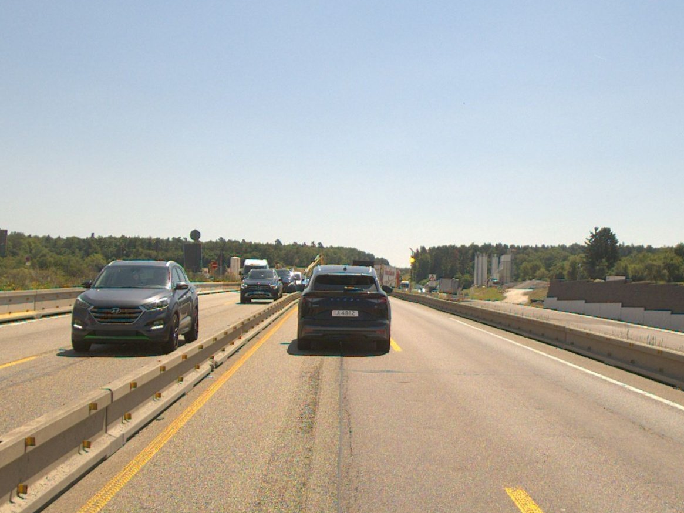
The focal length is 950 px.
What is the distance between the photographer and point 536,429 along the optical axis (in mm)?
9439

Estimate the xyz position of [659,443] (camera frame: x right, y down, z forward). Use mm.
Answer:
(2957, 1659, 8763)

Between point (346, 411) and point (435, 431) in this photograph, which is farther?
point (346, 411)

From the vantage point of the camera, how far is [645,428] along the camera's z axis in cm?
974

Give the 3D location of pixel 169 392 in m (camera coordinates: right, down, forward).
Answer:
(-1.95, 1.47, 10.79)

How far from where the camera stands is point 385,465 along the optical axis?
754cm

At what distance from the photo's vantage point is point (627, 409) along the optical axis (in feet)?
36.2

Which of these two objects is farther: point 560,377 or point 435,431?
point 560,377

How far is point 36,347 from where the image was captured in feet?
60.2

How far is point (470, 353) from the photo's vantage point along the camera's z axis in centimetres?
1840

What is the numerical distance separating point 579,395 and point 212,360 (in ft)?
18.3

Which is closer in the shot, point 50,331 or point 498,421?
point 498,421

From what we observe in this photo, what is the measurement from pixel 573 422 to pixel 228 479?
4478 mm

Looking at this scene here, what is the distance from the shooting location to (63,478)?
21.0 feet

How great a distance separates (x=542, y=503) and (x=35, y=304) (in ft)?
80.7

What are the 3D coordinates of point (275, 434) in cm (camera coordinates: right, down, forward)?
(-63, 158, 882)

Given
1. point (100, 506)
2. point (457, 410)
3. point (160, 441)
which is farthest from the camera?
point (457, 410)

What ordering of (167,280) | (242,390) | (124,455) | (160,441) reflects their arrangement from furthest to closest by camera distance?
(167,280)
(242,390)
(160,441)
(124,455)

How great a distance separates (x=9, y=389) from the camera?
11.9 meters

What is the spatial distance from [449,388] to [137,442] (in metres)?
5.23

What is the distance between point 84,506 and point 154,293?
12.1m

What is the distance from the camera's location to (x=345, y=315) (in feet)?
56.1

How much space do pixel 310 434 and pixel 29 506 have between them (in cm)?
360
